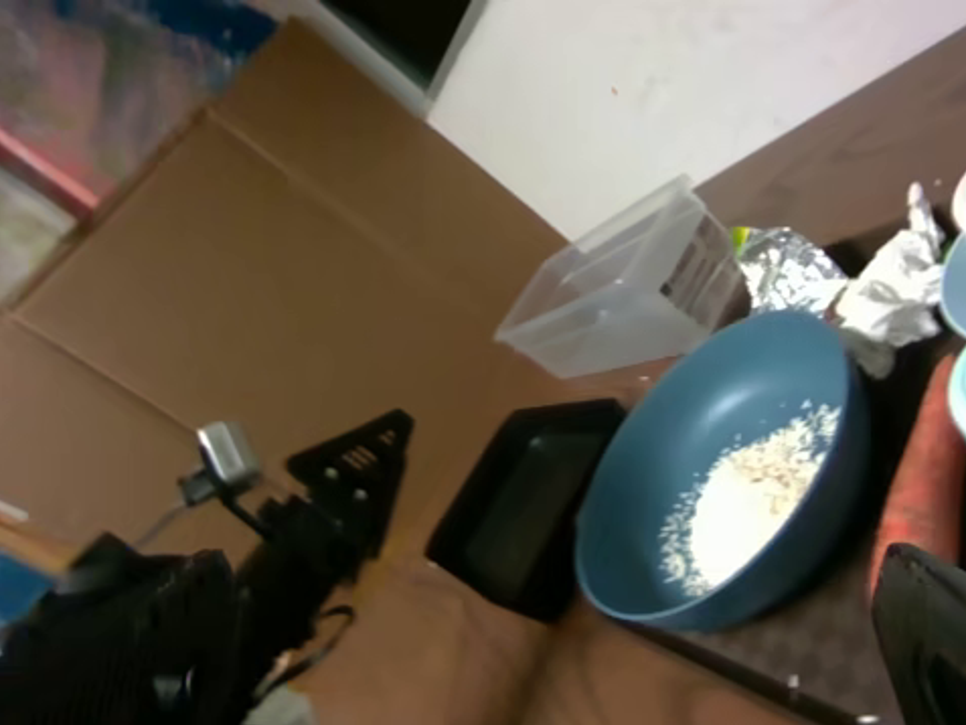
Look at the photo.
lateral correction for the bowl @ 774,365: right
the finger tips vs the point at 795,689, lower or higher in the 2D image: higher
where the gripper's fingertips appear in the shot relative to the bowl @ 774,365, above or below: below
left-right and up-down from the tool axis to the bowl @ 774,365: 14.0 cm right / 9.7 cm down
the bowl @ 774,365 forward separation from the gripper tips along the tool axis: 29.1 cm
